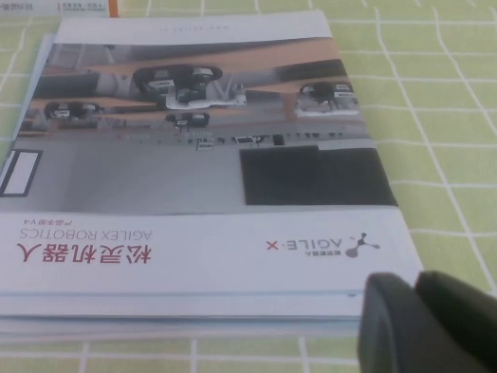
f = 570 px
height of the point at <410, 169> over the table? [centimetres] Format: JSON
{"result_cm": 0.0}

